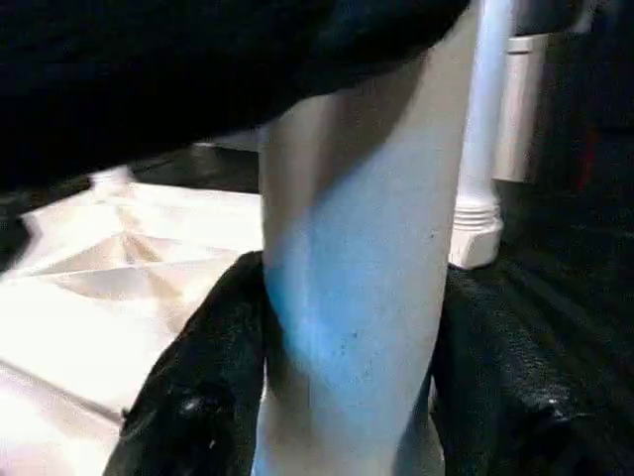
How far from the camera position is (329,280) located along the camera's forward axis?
0.245 feet

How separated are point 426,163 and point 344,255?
0.073 feet

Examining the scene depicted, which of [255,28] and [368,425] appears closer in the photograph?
[255,28]

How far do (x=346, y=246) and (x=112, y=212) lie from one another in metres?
0.492

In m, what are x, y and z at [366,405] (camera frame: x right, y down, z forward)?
(0.010, 0.034, 0.082)

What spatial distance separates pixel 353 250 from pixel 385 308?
1.4 cm

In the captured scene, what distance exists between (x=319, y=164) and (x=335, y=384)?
0.044 m

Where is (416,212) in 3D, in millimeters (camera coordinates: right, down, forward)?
(18, -6, 72)

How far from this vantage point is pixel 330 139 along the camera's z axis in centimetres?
6.7

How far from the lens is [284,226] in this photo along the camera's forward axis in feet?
0.251

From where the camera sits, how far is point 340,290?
0.075 meters

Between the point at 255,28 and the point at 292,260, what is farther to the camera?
the point at 292,260

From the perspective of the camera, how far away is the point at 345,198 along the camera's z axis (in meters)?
0.070

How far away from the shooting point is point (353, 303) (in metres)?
0.075

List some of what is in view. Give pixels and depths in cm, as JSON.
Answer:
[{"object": "leg", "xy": [347, 278], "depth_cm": 7.4}]

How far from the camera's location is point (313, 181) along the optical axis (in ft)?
0.232

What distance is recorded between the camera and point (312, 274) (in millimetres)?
76
